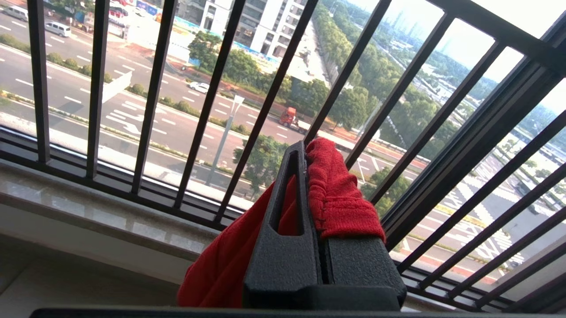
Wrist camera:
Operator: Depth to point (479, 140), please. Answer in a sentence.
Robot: Seen from the camera, point (479, 140) lies at a depth of 69.3 cm.
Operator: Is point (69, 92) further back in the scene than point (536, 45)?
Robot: yes
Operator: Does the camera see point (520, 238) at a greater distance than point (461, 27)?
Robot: yes
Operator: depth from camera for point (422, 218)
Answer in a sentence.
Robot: In camera coordinates, point (422, 218) has a depth of 82.1 cm.
